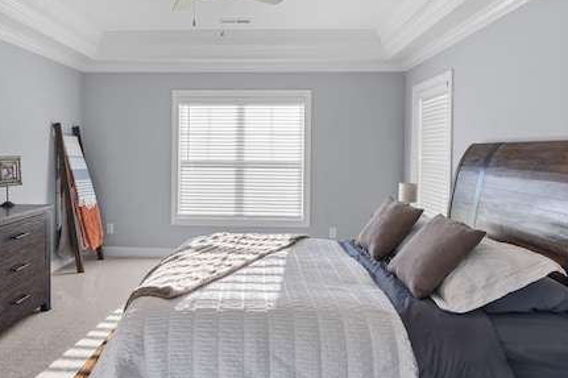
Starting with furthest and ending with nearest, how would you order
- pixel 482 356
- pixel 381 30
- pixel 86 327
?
1. pixel 381 30
2. pixel 86 327
3. pixel 482 356

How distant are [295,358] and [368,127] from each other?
3.64 m

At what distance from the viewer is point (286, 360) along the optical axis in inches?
65.5

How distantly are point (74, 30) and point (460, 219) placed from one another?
3908 mm

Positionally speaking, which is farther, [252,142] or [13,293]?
[252,142]

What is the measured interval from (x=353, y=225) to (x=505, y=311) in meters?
3.13

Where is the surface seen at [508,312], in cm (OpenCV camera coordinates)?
(97, 53, 187)

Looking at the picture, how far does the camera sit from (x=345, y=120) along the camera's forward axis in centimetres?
486

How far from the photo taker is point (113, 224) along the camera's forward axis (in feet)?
16.2

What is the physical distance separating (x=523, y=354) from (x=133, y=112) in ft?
14.6

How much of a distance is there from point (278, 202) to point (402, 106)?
189cm

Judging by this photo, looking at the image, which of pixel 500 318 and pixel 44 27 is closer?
pixel 500 318

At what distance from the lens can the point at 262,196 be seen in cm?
500

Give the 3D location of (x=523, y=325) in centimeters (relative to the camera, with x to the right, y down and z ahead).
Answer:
(98, 55, 177)

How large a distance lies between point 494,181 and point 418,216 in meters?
0.51

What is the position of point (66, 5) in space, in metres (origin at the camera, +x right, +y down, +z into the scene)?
(-1.98, -1.67, 3.37)

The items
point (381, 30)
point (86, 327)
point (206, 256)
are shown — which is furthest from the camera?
point (381, 30)

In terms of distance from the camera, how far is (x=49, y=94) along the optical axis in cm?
405

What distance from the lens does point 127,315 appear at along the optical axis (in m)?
1.75

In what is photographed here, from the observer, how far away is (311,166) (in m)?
4.92

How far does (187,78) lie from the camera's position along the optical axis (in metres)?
4.75

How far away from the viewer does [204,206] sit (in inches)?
196

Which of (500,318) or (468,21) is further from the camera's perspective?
(468,21)
